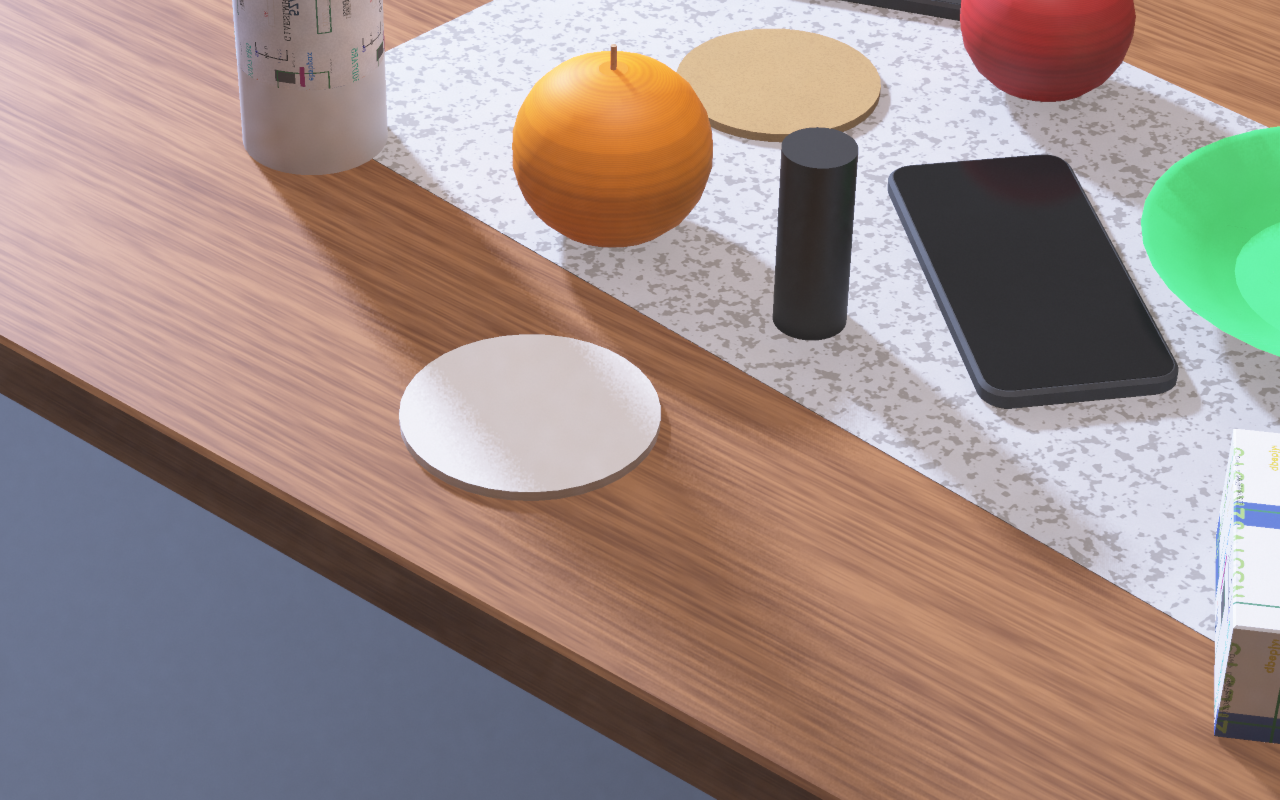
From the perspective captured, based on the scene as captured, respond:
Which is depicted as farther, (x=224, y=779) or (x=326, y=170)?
(x=224, y=779)

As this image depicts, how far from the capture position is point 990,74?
1271 mm

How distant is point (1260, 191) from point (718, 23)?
0.260 metres

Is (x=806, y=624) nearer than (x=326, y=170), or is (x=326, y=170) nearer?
(x=806, y=624)

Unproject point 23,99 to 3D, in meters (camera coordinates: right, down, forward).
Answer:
(-0.260, -0.127, 1.278)

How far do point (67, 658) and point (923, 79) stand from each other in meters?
0.894

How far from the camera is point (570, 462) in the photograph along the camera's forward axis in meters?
1.080

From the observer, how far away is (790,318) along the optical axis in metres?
1.144

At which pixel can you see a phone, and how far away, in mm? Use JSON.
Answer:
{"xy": [1030, 282], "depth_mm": 1166}

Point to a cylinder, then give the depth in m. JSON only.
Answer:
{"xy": [814, 232], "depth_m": 1.118}

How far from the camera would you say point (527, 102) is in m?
1.173

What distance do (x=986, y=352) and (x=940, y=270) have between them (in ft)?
0.181

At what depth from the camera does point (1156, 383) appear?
111.8cm

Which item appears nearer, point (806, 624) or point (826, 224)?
point (806, 624)

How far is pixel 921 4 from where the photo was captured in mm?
1342

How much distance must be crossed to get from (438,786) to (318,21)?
801mm

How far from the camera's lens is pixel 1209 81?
1306 millimetres

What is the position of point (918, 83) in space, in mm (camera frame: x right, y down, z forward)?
(119, -135, 1300)

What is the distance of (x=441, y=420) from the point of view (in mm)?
1098
